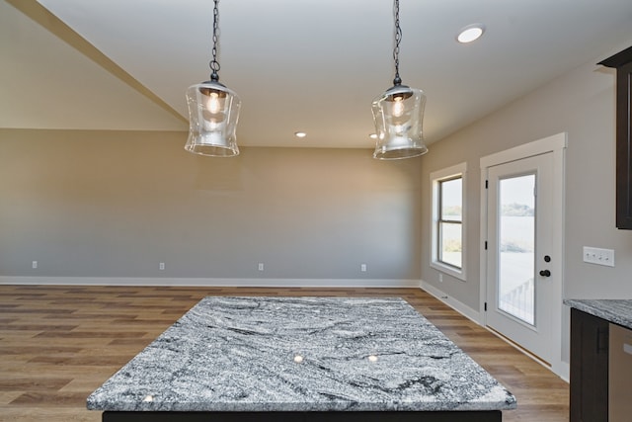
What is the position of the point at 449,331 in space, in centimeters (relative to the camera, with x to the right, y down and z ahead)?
(157, 142, 348)

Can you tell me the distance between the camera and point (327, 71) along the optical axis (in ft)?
8.43

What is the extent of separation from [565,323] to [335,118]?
314cm

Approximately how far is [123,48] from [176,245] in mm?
3895

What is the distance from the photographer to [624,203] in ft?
5.72

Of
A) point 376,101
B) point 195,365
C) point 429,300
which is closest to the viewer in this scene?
point 195,365

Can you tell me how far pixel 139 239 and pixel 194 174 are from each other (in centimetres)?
155

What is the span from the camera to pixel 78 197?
5422 millimetres

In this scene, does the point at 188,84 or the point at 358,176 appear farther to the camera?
the point at 358,176

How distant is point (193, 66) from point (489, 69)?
8.20 ft

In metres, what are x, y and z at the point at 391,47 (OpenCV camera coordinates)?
(0.56, -1.20, 2.18)

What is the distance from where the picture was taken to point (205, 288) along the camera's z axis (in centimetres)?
536

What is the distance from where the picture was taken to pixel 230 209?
5535 millimetres

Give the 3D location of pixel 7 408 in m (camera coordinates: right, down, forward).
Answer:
(-2.21, 1.41, 2.12)

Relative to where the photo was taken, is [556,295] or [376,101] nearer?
[376,101]

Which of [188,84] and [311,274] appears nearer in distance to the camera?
[188,84]

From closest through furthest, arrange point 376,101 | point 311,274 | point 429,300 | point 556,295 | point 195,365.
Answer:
point 195,365
point 376,101
point 556,295
point 429,300
point 311,274

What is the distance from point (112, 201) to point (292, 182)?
334 cm

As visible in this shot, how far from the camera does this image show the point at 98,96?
387cm

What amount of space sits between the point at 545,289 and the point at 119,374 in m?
3.24

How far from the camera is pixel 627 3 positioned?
1.69 meters

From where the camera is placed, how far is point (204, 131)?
1.43 m

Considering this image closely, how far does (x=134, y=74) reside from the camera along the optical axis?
2.68 meters
